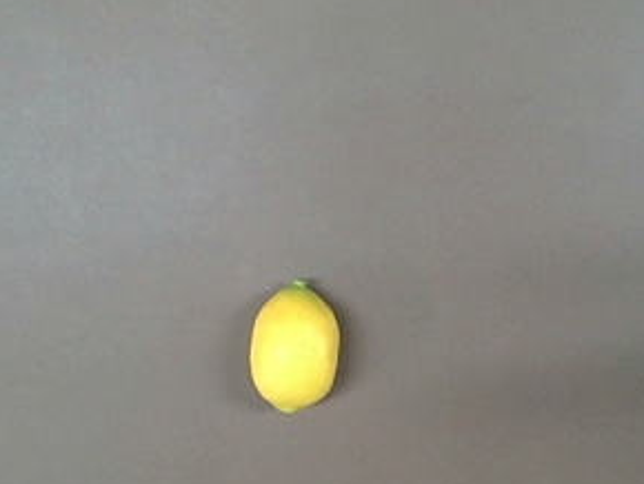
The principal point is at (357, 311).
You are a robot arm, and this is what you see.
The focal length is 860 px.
<question>Write the position of the lemon relative to the camera as x, y, z, in mm, using the axes x forward, y right, z down.</question>
<answer>(582, -43, 12)</answer>
